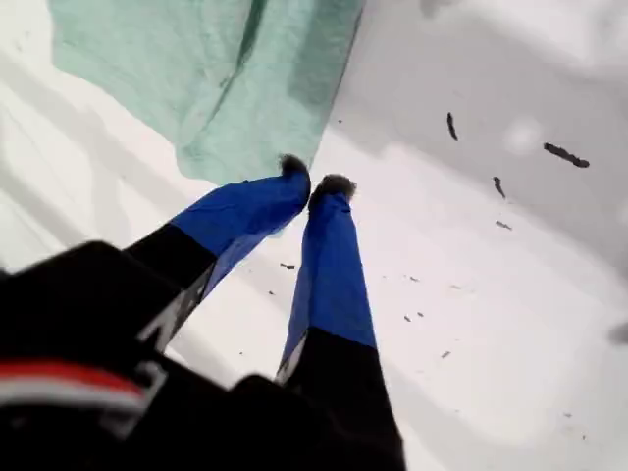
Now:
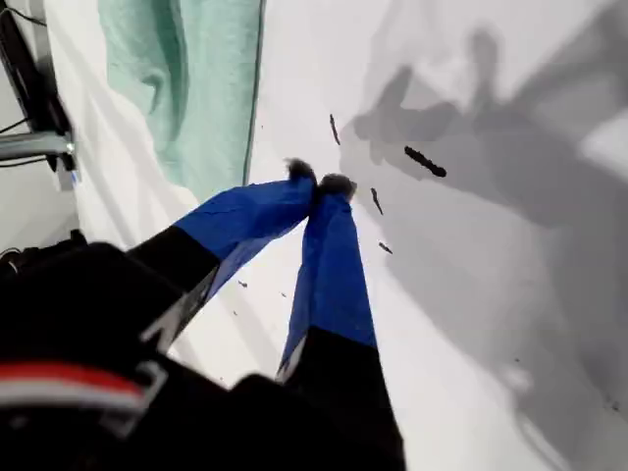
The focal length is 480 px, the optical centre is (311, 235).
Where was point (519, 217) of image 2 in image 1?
out of view
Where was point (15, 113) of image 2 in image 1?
out of view
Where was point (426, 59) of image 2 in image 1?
[583, 69]
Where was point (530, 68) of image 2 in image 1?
out of view
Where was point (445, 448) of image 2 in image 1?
[549, 384]
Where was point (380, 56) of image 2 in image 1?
[524, 63]
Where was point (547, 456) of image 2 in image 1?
out of view
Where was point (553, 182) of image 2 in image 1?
out of view
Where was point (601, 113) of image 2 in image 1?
out of view
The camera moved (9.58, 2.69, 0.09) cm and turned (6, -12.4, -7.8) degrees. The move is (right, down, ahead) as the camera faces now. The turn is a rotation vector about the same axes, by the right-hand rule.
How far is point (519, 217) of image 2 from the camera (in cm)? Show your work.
In image 1: out of view, so can't triangulate
Depth ≈ 13.3 cm
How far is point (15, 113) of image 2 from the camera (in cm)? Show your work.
In image 1: out of view, so can't triangulate
Depth ≈ 74.6 cm
